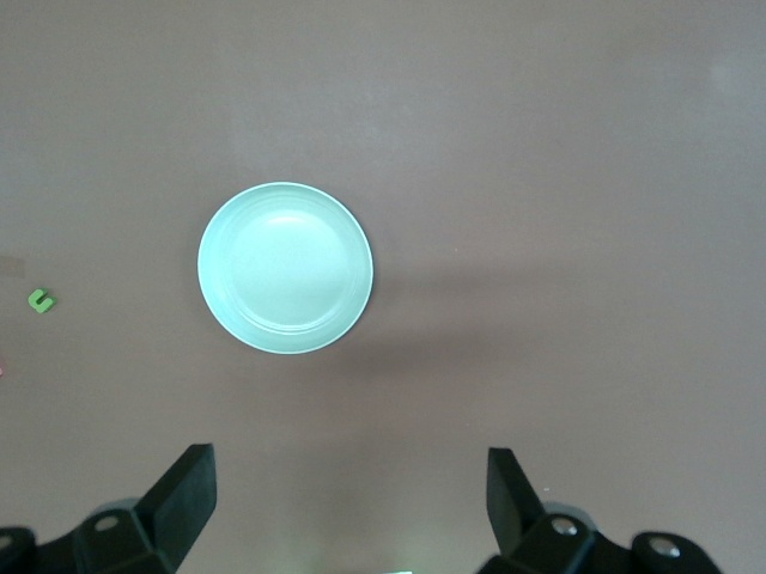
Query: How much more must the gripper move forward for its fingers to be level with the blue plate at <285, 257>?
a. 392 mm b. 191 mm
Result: a
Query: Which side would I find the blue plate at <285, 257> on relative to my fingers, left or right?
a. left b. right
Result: a
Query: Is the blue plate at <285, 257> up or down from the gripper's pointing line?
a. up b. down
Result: a
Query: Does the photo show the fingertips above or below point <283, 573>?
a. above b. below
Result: a
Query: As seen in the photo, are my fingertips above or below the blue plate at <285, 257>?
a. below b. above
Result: a
